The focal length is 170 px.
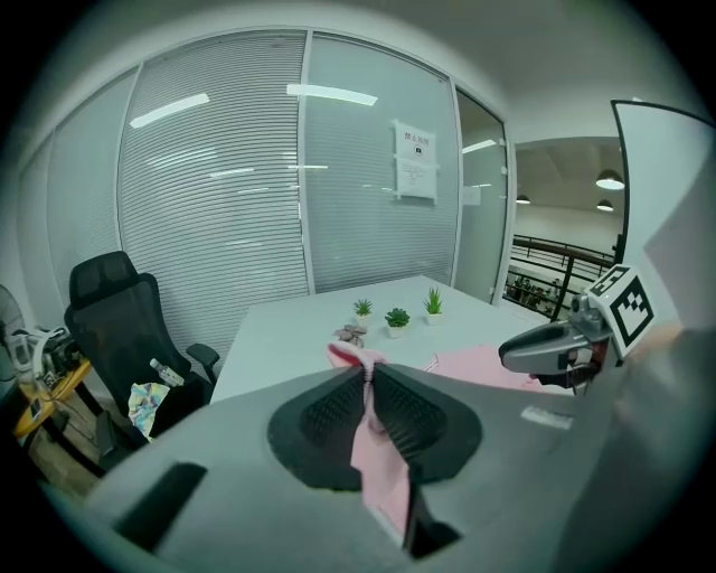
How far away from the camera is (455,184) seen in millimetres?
1054

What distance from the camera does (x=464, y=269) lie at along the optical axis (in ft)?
5.11

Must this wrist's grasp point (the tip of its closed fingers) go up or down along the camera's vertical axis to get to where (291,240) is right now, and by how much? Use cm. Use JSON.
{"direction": "up", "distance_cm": 27.1}

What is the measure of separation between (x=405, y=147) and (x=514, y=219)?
1581mm

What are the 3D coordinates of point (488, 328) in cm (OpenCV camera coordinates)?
(43.3, 15.6, 49.5)

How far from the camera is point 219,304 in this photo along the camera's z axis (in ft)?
2.40

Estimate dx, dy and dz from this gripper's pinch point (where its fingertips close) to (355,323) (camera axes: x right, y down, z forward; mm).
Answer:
(-35, 89, 471)

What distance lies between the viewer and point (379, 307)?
692mm

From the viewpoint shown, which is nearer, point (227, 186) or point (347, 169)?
point (227, 186)

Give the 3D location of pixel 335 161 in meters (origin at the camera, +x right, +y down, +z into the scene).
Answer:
(-0.142, -0.623, 0.747)

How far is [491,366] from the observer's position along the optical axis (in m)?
0.33

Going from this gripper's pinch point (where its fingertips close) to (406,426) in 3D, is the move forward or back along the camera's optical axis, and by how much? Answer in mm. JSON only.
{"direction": "back", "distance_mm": 39}

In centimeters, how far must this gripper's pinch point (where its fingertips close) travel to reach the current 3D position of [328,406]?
4.8

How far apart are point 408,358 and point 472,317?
0.34 meters

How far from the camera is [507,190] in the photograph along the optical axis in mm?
1396

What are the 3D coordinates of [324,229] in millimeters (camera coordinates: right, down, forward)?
(-197, -279, 843)

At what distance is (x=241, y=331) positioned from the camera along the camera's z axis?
1.744 feet

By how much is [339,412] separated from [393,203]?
1.03 m

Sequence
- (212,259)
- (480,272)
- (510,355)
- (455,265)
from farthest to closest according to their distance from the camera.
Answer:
(480,272)
(455,265)
(212,259)
(510,355)

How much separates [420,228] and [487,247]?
112.0 centimetres

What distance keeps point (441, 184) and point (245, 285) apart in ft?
4.48

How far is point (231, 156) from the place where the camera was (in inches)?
21.66

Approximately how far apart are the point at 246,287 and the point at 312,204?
1.771 ft

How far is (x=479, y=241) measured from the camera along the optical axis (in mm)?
1553

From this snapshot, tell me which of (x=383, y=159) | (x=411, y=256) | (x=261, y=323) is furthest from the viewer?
(x=411, y=256)

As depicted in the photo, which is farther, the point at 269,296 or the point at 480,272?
the point at 480,272

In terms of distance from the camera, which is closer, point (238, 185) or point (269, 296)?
point (238, 185)
